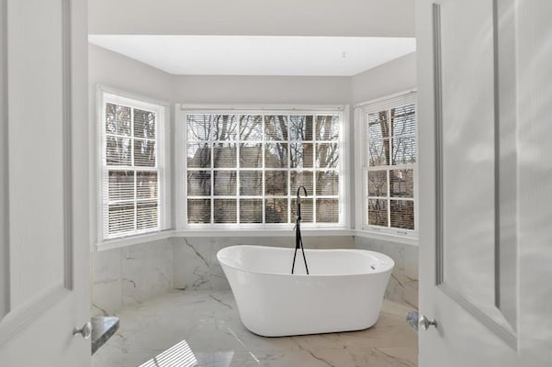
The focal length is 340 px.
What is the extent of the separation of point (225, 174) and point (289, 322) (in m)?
1.90

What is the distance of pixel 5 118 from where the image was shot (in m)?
0.56

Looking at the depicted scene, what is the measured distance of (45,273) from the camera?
71 cm

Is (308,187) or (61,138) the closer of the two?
(61,138)

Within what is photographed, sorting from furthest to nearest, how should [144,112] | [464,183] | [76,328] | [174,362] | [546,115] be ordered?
[144,112], [174,362], [76,328], [464,183], [546,115]

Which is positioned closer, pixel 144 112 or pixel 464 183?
pixel 464 183

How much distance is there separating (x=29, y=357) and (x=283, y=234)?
132 inches

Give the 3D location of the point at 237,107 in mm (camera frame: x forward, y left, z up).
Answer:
(3952, 451, 886)

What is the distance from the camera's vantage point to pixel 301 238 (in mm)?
3906

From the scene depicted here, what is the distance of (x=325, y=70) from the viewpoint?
374cm

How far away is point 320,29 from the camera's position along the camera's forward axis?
2876mm

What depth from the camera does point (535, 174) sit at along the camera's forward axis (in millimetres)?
463

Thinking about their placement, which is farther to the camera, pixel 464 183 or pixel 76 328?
pixel 76 328

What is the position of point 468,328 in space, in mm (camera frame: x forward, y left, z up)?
(669, -379, -284)

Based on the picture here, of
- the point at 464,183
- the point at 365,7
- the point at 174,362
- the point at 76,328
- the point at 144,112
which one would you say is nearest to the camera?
the point at 464,183

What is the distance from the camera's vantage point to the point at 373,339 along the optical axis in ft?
9.00

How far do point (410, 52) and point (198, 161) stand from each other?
252 centimetres

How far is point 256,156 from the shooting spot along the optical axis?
4009 millimetres

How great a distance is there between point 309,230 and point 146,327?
6.37ft

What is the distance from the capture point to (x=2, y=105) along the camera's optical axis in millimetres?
555

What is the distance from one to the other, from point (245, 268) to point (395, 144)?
2.02 m

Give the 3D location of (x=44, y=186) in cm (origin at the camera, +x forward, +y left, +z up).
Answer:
(71, 49, -1)

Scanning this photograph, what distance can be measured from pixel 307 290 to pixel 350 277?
362 millimetres
